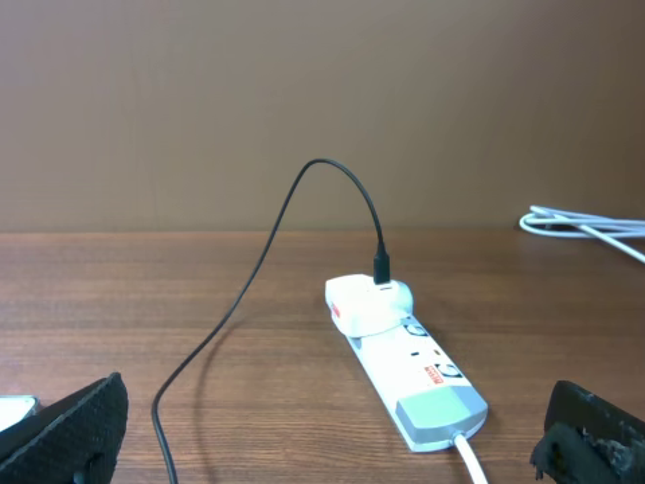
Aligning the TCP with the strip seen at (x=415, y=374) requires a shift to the right.
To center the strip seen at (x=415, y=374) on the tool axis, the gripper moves 6 cm right and 16 cm down.
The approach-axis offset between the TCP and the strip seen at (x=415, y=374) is 19 cm.
